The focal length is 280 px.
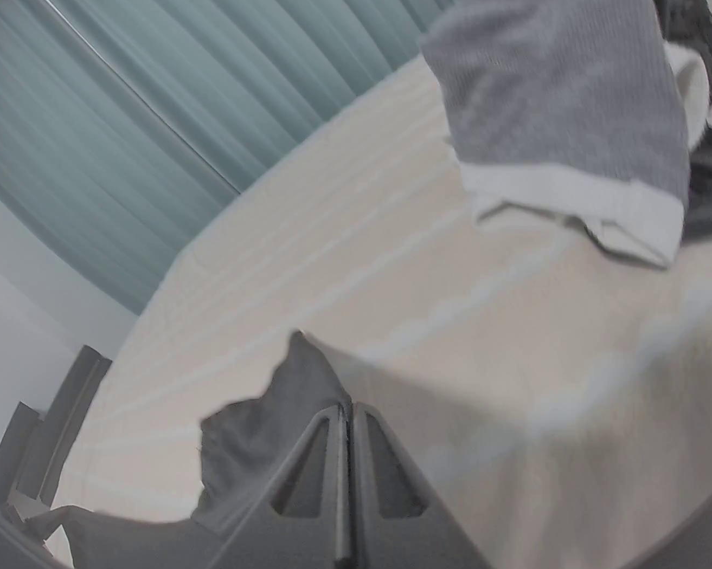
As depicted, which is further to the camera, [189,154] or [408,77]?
[189,154]

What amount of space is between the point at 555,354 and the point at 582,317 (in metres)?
0.022

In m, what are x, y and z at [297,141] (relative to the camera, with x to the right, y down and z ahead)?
(-0.262, -0.651, 1.170)

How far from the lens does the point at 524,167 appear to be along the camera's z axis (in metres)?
0.146

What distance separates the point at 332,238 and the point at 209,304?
29.9cm

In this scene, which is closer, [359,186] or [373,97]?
[359,186]

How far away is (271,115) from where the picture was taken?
1070mm

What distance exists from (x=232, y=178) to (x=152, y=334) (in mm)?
915

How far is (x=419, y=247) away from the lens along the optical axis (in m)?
0.216

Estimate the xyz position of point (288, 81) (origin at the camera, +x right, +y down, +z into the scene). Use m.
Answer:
(-0.271, -0.836, 0.965)

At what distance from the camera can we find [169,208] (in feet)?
4.468

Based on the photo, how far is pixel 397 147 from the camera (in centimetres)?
36.5

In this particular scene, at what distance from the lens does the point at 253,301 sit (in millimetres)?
351

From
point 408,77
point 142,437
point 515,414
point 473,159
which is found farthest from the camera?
point 408,77

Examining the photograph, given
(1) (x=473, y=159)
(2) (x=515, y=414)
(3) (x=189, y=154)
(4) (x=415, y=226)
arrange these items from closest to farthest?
1. (2) (x=515, y=414)
2. (1) (x=473, y=159)
3. (4) (x=415, y=226)
4. (3) (x=189, y=154)

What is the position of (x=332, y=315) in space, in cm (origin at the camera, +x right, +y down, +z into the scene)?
(-1.9, 2.6, 23.3)

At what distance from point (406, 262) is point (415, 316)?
53 mm

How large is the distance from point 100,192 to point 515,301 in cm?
200.9

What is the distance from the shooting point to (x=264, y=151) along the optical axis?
119.1cm

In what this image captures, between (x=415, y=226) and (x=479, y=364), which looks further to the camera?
(x=415, y=226)

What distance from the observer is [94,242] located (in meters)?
1.453

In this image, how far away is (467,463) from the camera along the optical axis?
0.110 meters

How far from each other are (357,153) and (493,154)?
0.334 metres
